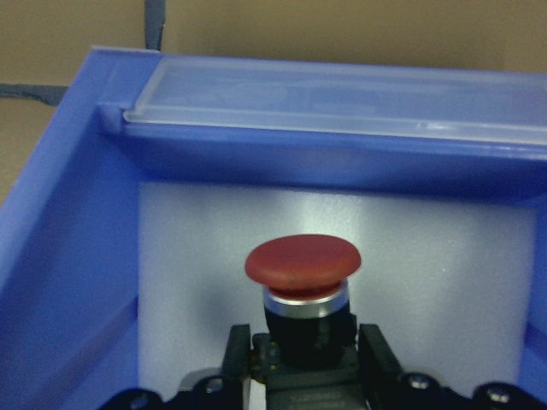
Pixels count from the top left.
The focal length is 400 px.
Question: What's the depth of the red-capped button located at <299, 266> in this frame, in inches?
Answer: 5.3 in

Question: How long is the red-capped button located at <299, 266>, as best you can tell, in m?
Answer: 0.040 m

